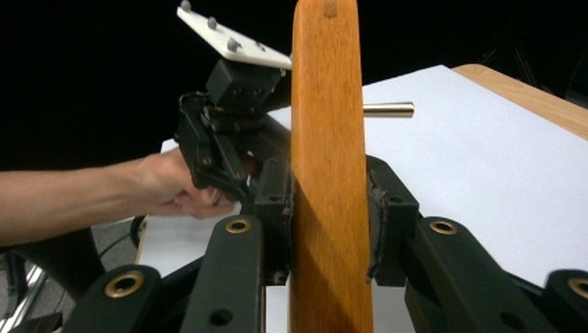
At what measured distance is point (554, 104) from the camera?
0.406m

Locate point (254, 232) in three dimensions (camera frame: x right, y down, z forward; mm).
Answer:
(-9, 15, 69)

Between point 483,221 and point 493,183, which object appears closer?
point 483,221

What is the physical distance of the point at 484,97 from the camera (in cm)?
43.2

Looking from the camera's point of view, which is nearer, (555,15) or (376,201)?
(376,201)

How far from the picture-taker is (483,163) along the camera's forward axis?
1.089ft

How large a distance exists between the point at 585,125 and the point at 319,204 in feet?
1.511

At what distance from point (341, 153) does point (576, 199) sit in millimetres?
310

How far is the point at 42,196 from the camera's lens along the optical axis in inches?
11.56

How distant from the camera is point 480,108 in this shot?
1.352ft

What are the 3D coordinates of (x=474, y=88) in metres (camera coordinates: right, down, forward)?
(0.277, -0.119, 0.457)

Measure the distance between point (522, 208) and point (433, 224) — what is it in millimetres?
276

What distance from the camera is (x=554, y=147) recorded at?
1.082 ft

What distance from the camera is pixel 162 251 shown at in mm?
324

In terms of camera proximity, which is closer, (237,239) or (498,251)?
(237,239)

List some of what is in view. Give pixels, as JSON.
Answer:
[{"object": "short metal peg", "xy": [388, 108]}]

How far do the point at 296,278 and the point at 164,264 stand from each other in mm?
275

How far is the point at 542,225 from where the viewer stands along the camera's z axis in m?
0.261
